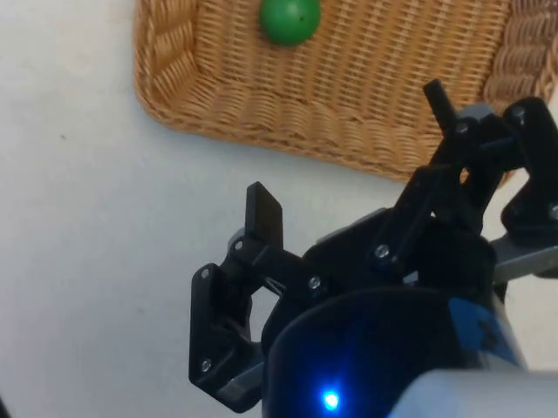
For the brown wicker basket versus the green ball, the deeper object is the brown wicker basket.
